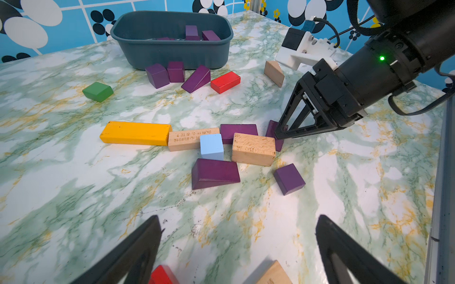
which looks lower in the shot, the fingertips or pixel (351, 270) pixel (351, 270)
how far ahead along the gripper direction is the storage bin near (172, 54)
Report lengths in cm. 29.8
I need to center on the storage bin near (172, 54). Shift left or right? left
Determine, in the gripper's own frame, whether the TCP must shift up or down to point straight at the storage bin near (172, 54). up
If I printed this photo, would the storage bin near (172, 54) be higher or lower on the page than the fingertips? higher
